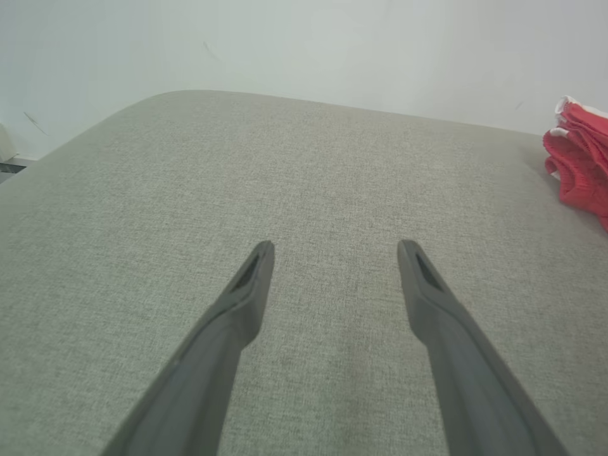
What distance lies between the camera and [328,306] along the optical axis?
0.176m

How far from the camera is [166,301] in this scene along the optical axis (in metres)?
0.181

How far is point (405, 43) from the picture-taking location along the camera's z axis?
517 mm

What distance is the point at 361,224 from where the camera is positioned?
220 millimetres

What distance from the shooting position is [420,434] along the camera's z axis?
0.432 feet

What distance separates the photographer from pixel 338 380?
0.490 feet

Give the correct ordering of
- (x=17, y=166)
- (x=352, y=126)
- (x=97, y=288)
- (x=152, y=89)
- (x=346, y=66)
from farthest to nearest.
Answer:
(x=17, y=166)
(x=152, y=89)
(x=346, y=66)
(x=352, y=126)
(x=97, y=288)

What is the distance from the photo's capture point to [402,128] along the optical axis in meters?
0.356

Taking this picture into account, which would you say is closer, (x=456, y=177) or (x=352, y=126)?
(x=456, y=177)

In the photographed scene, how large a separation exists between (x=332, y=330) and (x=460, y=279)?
90 millimetres

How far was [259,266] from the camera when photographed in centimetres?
9.7

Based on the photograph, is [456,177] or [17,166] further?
[17,166]

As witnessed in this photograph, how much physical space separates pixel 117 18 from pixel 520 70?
28.84 inches

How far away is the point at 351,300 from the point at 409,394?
0.191 ft

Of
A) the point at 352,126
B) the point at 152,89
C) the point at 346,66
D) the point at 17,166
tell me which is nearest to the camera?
the point at 352,126

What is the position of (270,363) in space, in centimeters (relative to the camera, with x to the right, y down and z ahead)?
(-1.7, 7.0, 15.6)

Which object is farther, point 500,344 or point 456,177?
point 456,177

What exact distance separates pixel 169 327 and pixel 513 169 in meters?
0.327

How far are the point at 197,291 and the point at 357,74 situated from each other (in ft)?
1.702

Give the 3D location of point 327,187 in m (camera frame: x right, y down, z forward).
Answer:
(0.020, -0.034, 0.253)

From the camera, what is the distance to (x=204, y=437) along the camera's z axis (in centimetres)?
6.1

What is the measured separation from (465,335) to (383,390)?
0.099m

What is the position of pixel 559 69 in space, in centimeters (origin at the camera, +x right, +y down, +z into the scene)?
(44.5, -27.9, 48.7)
